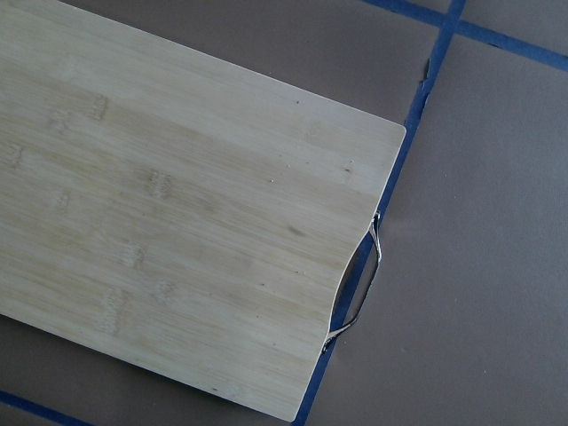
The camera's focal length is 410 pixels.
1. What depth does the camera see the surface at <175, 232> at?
31.0 cm
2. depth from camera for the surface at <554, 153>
30.8 cm
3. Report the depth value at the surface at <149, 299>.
31.4 cm
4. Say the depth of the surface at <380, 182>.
30.2 cm
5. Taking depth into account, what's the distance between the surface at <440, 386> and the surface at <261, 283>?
16.5 cm
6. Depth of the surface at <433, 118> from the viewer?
30.9 cm
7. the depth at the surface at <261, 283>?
31.0 cm
